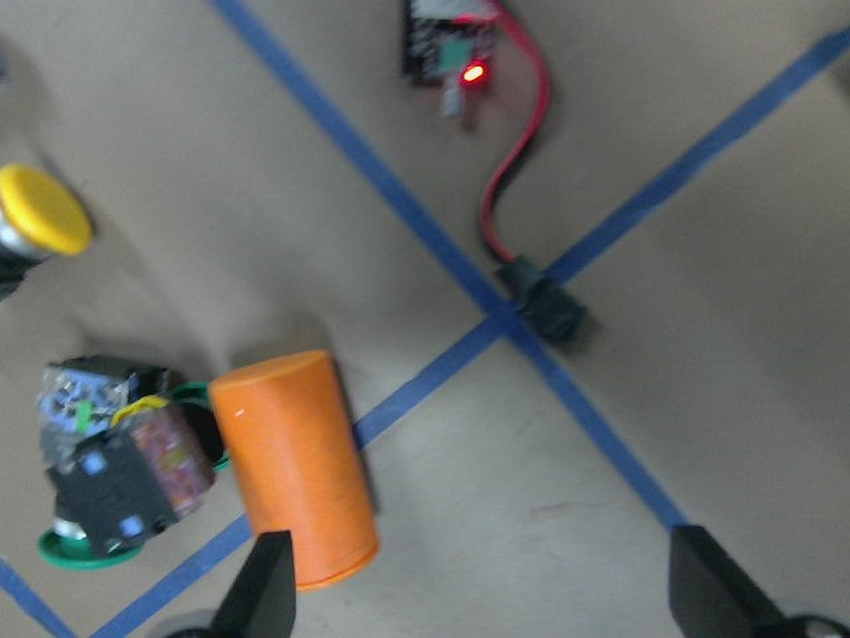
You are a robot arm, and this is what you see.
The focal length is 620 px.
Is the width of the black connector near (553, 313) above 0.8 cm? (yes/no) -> yes
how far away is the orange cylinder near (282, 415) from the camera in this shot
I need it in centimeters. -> 22 cm
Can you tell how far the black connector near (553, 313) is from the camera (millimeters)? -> 240 mm
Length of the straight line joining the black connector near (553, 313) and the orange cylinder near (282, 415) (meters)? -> 0.11 m
